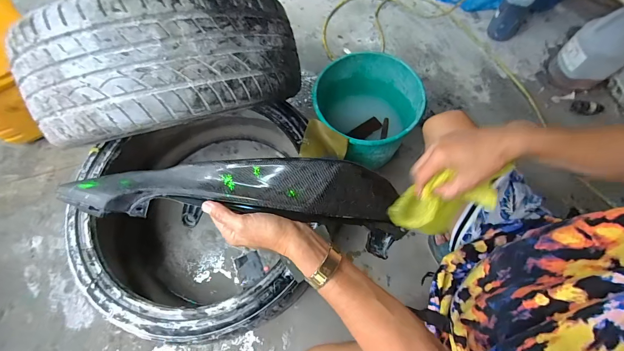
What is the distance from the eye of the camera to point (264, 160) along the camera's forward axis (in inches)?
15.42

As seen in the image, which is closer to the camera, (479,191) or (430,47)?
(479,191)

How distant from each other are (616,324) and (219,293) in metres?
0.808

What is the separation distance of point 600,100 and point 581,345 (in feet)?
3.671

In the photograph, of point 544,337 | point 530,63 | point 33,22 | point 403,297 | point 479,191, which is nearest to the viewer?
point 544,337

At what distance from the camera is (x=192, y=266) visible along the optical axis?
878mm

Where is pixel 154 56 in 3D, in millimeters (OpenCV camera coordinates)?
(-255, -192, 487)

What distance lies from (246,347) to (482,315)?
612mm

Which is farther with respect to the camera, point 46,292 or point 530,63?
point 530,63

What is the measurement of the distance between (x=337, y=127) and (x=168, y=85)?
0.656 metres

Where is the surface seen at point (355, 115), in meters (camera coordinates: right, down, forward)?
(0.149, -0.206, 1.026)

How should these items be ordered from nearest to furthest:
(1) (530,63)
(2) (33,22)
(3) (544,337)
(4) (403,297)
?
1. (3) (544,337)
2. (2) (33,22)
3. (4) (403,297)
4. (1) (530,63)

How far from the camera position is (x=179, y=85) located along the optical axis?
51.1cm

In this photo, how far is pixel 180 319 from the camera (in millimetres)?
600

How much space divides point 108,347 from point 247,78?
2.634 feet

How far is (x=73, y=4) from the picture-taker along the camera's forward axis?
46.3cm

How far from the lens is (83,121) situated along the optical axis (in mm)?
515

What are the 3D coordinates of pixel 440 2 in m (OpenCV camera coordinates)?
(0.498, -0.670, 1.169)

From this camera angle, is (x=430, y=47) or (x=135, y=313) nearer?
(x=135, y=313)

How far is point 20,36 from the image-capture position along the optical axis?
0.496m

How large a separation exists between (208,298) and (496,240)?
71.7 cm

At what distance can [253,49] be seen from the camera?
0.574 metres

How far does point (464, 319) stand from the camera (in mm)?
450
